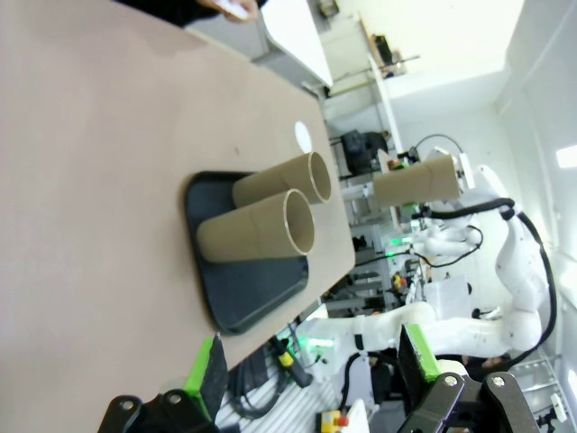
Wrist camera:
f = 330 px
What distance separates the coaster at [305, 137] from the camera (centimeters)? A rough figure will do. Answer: Depth: 93cm.
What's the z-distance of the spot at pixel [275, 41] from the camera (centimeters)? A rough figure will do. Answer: Maybe 93cm.
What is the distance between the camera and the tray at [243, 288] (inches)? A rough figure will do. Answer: Roughly 22in from the viewpoint.
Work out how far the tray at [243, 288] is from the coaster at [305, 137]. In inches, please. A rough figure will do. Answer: They're about 21in apart.
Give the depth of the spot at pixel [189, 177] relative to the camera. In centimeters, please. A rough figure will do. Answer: Roughly 48cm.
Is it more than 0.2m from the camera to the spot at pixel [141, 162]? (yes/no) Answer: yes
